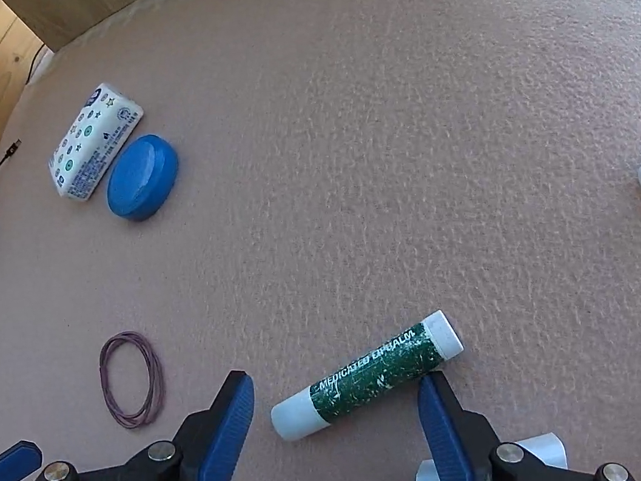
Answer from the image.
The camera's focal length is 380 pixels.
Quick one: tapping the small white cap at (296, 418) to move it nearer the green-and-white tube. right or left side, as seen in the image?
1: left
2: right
1: left

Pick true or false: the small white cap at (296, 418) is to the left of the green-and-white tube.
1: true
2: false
1: true

